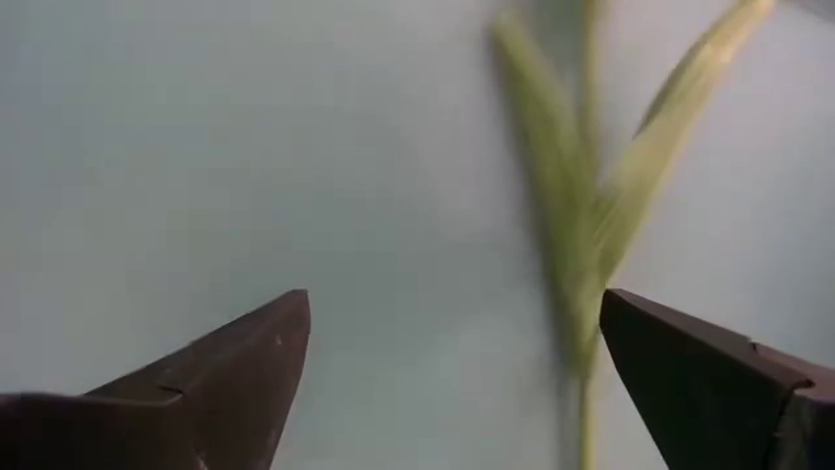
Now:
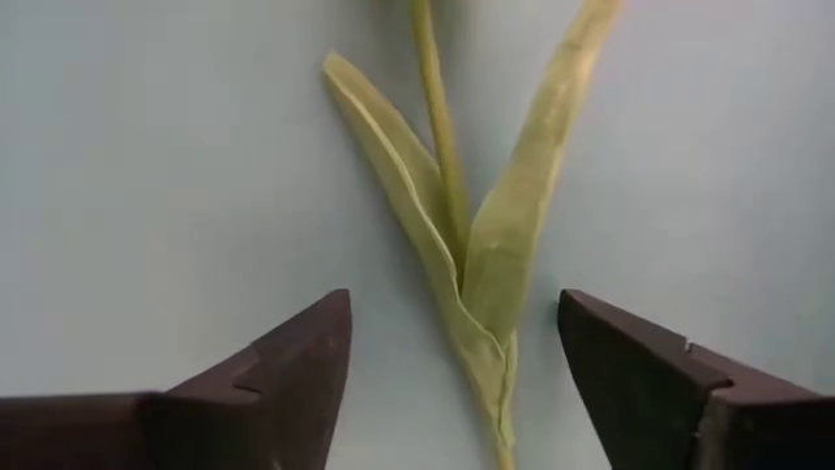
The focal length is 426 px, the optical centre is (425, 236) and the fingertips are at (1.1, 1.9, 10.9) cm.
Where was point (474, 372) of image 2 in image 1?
[572, 308]
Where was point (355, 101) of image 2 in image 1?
[518, 58]
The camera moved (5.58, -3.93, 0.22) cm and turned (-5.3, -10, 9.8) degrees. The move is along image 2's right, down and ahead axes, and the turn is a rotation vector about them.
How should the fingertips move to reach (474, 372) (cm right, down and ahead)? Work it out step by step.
Same point in image 1: (572, 308)
Lens distortion: small
Without the rotation = (572, 308) rotated by (5.3, 10, -9.8) degrees = (667, 238)
Disparity in x = 667 − 474 = 193 px
Pixels from centre = 667 − 425 = 242 px
Depth = (focal length × move right − pixels from centre × move ahead) ÷ disparity = (426 × 5.58 − 242 × 0.22) ÷ 193 = (2377.08 − 53.24) ÷ 193 = 2323.84 ÷ 193 = 12.0 cm
Right of the camera = (x − centre x) × depth ÷ focal length = (474 − 425) × 12.0 ÷ 426 = 1.4 cm
Down from the camera = (y − centre y) × depth ÷ focal length = (372 − 236) × 12.0 ÷ 426 = 3.8 cm
From the fingertips = (right, down, depth) − fingertips = (1.4, 3.8, 12.0) − (1.1, 1.9, 10.9) = (0.3, 1.9, 1.1) cm
Is that point where the fingertips would close? no
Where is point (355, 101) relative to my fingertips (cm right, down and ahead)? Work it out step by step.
Same point in image 1: (518, 58)
Lens distortion: small
Without the rotation = (518, 58) rotated by (5.3, 10, -9.8) degrees = (567, -22)
Disparity in x = 567 − 355 = 212 px
Pixels from centre = 567 − 425 = 142 px
Depth = (focal length × move right − pixels from centre × move ahead) ÷ disparity = (426 × 5.58 − 142 × 0.22) ÷ 212 = (2377.08 − 31.24) ÷ 212 = 2345.84 ÷ 212 = 11.1 cm
Right of the camera = (x − centre x) × depth ÷ focal length = (355 − 425) × 11.1 ÷ 426 = -1.8 cm
Down from the camera = (y − centre y) × depth ÷ focal length = (101 − 236) × 11.1 ÷ 426 = -3.5 cm
From the fingertips = (right, down, depth) − fingertips = (-1.8, -3.5, 11.1) − (1.1, 1.9, 10.9) = (-2.9, -5.4, 0.2) cm
Is that point where the fingertips would close? no
